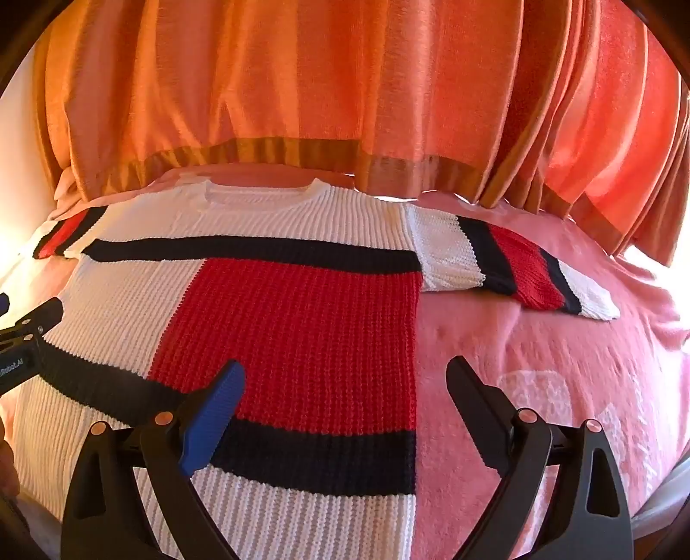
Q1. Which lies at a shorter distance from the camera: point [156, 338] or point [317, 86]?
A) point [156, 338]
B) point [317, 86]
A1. A)

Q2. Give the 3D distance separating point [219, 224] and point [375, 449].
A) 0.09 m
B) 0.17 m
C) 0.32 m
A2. C)

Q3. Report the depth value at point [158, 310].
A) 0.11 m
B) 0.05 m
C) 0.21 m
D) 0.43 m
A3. C)

